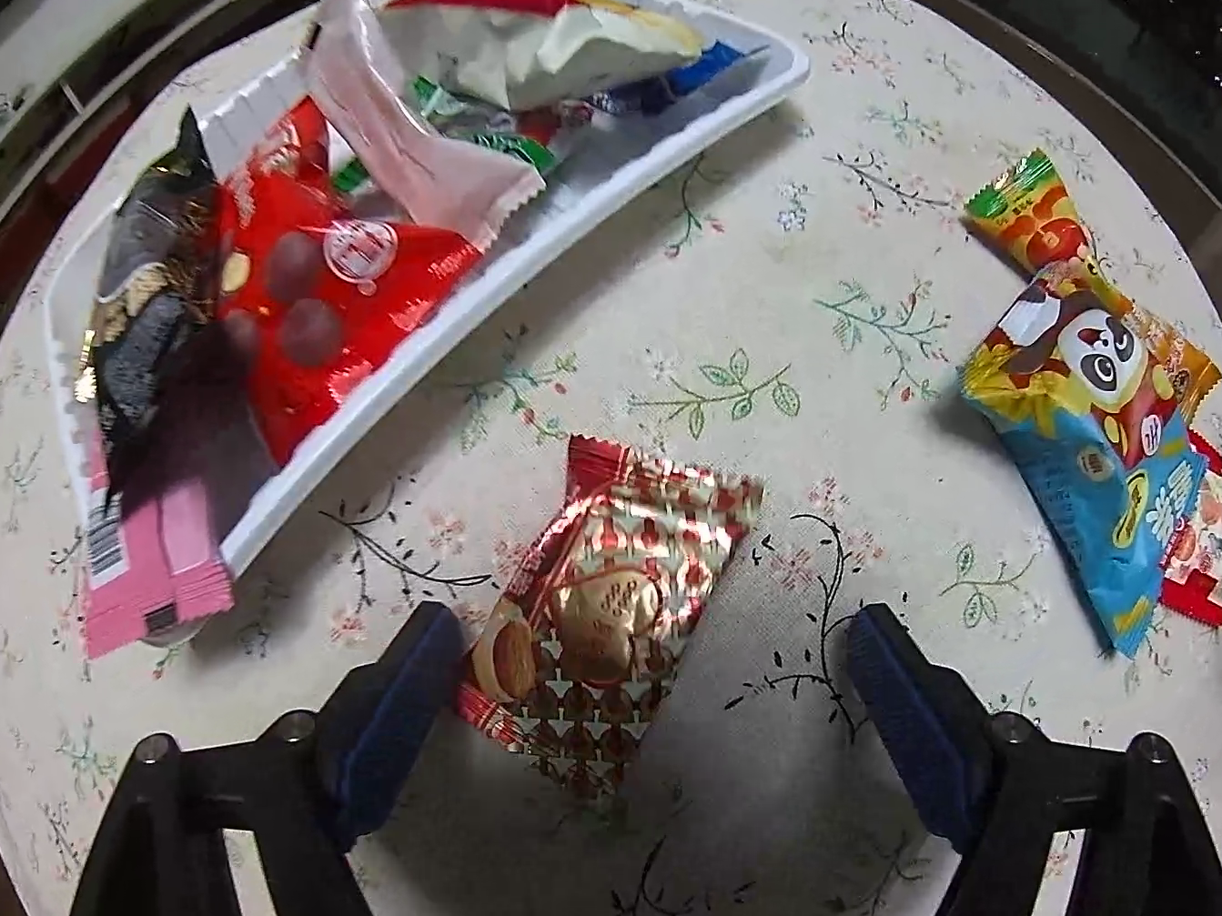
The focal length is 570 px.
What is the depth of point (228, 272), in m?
0.107
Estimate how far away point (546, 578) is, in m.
0.124
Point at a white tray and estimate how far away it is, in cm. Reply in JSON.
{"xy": [677, 137], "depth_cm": 13.1}
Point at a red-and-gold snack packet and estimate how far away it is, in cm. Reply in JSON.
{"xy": [576, 655], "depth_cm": 11.9}
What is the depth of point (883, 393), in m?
0.138
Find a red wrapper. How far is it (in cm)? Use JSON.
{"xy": [323, 289], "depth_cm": 11.2}
